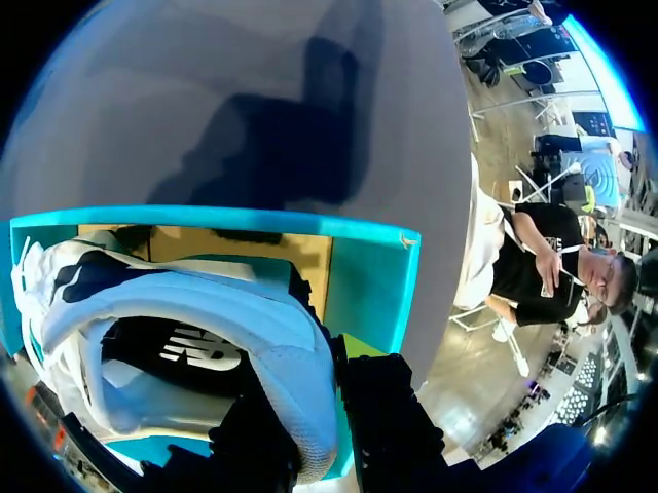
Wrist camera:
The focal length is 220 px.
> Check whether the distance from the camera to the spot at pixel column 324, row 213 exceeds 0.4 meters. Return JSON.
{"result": false}
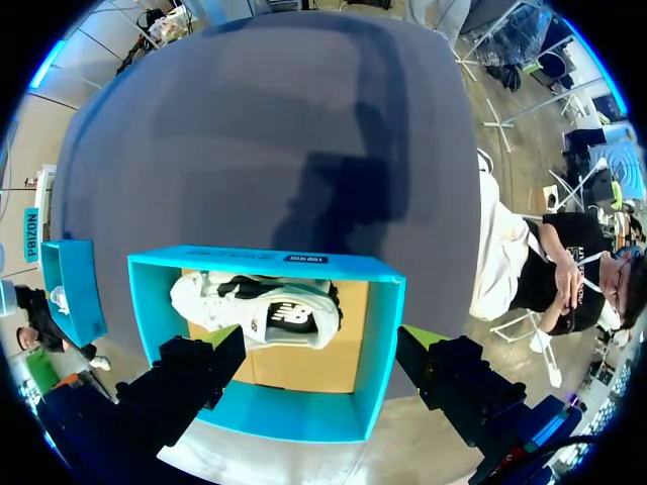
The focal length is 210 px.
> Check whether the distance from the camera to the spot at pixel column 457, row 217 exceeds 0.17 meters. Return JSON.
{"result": true}
